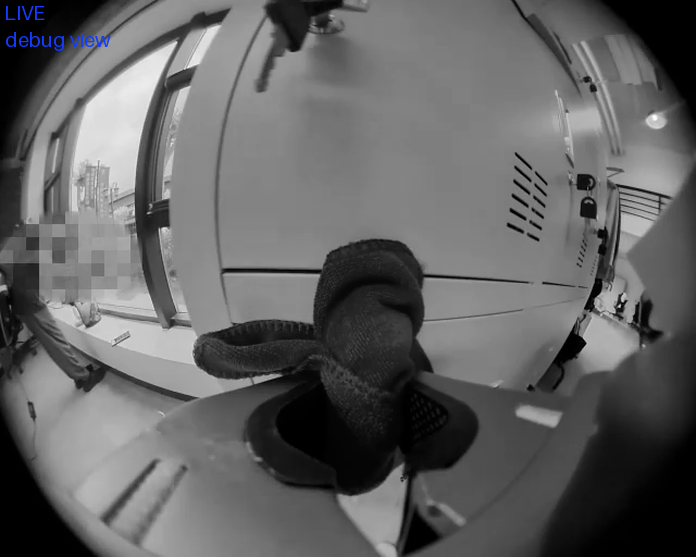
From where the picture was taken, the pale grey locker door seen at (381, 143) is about 3 inches away.
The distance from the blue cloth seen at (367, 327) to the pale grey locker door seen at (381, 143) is 4 inches.
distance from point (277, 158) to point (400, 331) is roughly 4 inches
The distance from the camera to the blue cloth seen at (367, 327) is 3 inches.
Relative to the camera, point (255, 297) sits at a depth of 3 inches.
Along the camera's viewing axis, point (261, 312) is 3 inches out.
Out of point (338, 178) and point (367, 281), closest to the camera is point (338, 178).
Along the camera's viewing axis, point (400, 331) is 3 inches out.
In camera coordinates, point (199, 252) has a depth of 3 inches.
